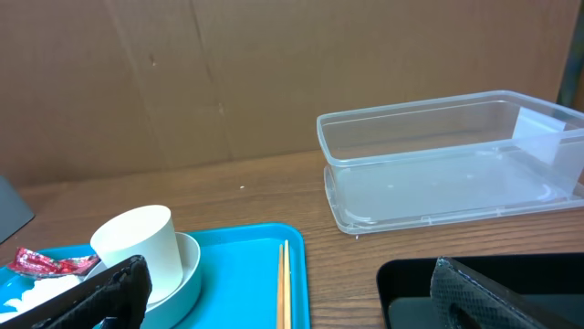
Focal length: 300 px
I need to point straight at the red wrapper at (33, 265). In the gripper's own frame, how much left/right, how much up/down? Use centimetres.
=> 32.2 to the left; 19.8 down
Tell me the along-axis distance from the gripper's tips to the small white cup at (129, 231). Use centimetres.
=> 18.2
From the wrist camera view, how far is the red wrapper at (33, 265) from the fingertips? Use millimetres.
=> 431
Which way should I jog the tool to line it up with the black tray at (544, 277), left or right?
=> right
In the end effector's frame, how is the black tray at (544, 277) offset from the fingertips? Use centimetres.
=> 22.1 to the right; 12.5 down; 12.1 forward
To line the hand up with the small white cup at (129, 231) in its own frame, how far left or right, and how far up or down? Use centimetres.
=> 17.2 to the left; 12.5 down
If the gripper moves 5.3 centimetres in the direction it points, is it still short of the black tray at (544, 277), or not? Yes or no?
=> yes
